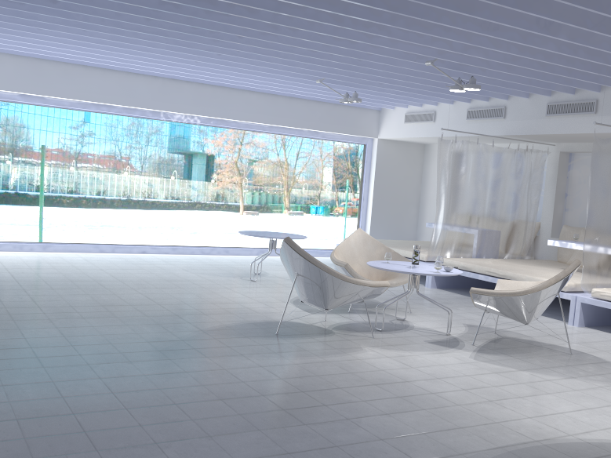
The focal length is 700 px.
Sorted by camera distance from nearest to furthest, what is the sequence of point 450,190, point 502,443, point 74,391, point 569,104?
point 502,443 < point 74,391 < point 569,104 < point 450,190

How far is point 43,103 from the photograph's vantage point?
9.01m

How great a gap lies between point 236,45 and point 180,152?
484 cm

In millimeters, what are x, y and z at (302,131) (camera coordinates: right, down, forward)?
(-48, -1525, 10894)

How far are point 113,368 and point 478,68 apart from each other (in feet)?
16.4

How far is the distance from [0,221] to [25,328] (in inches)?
240

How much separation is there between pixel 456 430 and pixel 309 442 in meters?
0.81

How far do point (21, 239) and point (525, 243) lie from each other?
291 inches

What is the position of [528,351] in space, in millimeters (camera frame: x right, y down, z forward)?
(1753, 966, 5423)

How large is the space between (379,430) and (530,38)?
376 cm

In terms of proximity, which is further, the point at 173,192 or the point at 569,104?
the point at 173,192

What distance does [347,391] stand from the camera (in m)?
4.00

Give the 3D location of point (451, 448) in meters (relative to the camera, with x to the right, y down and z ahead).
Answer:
(0.68, 1.03, 3.22)

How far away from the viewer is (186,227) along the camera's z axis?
11837mm

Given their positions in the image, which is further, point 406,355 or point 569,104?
point 569,104

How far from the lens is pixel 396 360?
190 inches

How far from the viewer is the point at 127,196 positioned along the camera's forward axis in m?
11.3

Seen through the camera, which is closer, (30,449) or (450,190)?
(30,449)

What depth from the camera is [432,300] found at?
19.4 feet

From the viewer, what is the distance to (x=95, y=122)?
10940mm

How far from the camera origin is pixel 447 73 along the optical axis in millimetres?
7536

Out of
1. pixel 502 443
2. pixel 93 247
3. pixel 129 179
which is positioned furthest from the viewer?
pixel 129 179

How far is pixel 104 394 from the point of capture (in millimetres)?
3643
